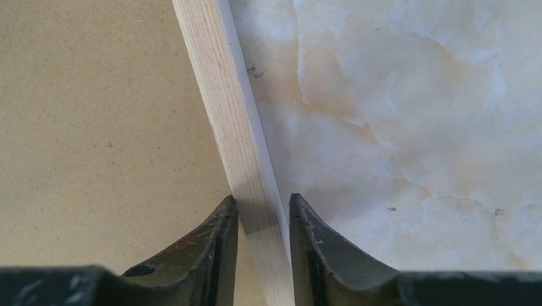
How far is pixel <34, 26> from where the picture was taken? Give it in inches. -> approx. 5.2 inches
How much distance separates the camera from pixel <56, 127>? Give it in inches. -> approx. 5.7 inches
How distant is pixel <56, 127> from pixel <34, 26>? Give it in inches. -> approx. 1.6 inches
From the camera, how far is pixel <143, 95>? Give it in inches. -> approx. 5.5 inches
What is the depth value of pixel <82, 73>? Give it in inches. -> approx. 5.4 inches
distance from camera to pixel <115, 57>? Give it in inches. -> approx. 5.3 inches
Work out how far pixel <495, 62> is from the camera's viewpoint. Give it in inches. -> approx. 5.2 inches
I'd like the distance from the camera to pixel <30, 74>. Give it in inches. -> approx. 5.4 inches
